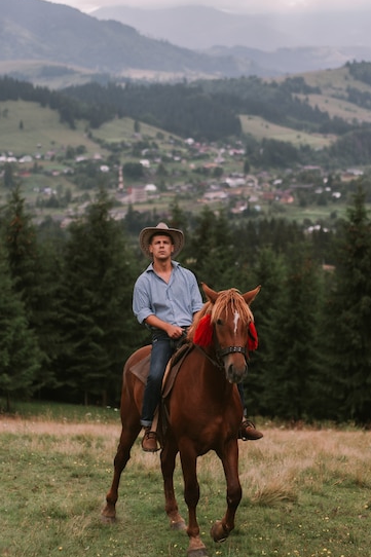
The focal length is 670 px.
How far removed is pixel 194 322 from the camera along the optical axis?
8034 millimetres

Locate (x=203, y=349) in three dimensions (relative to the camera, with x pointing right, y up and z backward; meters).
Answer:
(0.22, -0.84, -7.89)

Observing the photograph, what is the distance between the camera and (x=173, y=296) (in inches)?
348

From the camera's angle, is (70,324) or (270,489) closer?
(270,489)

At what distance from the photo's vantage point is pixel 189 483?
26.1ft

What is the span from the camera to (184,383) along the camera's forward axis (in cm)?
807

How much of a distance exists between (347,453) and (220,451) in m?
5.77

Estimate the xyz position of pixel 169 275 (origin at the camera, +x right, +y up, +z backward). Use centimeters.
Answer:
(-22, 3, -895)

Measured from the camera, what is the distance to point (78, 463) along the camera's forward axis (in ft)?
38.4

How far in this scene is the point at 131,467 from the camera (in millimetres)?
11582

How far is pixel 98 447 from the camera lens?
13328 mm

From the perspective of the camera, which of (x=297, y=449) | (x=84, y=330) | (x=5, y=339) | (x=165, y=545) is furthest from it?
(x=84, y=330)

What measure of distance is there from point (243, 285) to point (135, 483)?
31954 mm

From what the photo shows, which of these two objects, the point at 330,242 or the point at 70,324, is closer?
the point at 330,242

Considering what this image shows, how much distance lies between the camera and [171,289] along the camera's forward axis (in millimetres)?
8851

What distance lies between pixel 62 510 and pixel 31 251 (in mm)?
31314

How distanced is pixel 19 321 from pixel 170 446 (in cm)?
2386

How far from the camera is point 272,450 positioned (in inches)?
518

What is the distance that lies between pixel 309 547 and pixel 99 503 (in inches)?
124

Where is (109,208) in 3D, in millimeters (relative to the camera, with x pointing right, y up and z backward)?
(-4660, 4312, -41116)

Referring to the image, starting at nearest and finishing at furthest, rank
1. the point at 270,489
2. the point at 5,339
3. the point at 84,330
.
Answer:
the point at 270,489 → the point at 5,339 → the point at 84,330

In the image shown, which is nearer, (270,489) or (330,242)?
(270,489)

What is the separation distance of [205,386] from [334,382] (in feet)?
87.9
